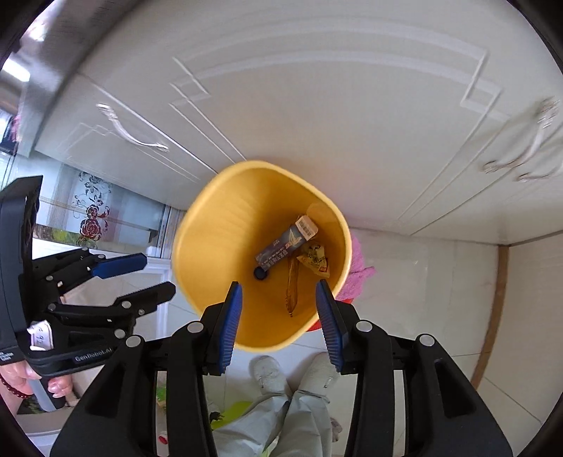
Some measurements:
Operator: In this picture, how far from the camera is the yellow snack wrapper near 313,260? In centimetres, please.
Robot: 40.4cm
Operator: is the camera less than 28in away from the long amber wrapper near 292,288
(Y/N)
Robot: Y
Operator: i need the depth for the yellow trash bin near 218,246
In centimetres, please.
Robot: 36.3cm
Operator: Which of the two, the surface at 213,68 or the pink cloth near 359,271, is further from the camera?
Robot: the pink cloth near 359,271
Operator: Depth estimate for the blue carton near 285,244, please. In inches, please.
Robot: 15.8in
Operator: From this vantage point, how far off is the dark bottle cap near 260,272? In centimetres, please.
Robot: 45.4cm
